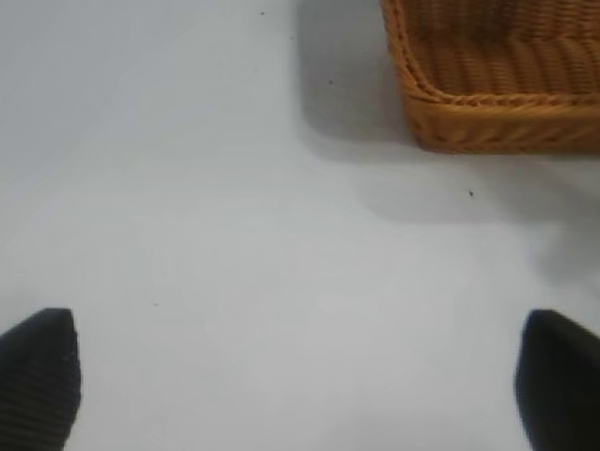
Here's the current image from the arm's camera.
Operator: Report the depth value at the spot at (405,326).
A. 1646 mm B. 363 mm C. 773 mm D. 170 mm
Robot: B. 363 mm
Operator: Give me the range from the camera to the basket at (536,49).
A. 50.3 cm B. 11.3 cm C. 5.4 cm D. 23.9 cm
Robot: A. 50.3 cm
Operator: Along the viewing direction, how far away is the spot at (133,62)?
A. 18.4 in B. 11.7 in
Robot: A. 18.4 in
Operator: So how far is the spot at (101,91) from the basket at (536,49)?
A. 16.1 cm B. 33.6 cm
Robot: B. 33.6 cm
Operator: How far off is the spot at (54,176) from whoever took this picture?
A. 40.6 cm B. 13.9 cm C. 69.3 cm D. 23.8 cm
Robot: A. 40.6 cm
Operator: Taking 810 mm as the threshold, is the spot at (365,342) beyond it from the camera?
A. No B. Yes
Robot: A. No
